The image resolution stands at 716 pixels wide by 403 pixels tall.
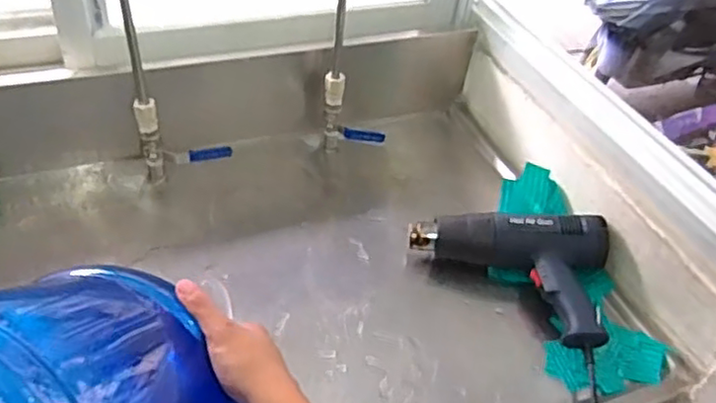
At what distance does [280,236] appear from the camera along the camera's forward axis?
87.8cm

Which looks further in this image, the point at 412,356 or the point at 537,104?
the point at 537,104

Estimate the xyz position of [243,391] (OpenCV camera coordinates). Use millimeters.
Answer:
(-84, 138, 477)

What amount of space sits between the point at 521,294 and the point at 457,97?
15.83 inches

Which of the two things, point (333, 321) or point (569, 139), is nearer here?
point (333, 321)

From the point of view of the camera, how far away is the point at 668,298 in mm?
769

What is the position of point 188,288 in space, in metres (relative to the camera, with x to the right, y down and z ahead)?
(-0.134, 0.069, 0.520)

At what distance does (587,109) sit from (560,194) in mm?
119

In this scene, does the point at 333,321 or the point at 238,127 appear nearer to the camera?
the point at 333,321

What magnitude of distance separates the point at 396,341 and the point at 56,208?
0.48m

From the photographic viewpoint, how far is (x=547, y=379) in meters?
0.75

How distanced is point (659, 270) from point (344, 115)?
542mm

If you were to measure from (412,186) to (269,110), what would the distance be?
283mm

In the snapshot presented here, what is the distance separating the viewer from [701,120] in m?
1.92

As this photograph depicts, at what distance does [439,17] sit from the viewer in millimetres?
1044

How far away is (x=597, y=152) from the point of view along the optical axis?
0.85 metres

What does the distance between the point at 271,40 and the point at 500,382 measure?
0.55m

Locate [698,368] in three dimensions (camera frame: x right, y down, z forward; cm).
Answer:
(38.8, 19.0, 74.6)

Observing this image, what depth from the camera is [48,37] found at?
0.88 meters

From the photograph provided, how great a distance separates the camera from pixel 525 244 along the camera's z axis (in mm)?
830

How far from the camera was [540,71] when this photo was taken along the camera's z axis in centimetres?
93.1

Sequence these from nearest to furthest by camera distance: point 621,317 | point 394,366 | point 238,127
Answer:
point 394,366
point 621,317
point 238,127

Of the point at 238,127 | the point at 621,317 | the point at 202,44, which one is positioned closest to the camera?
the point at 621,317
